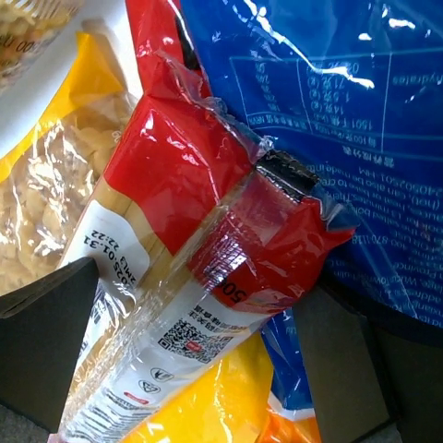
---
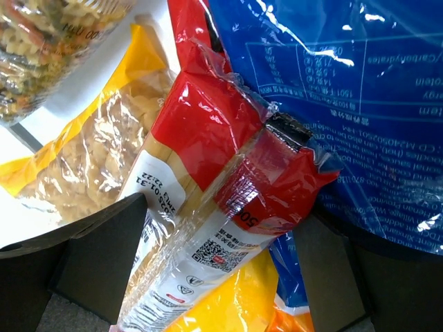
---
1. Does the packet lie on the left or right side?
Left
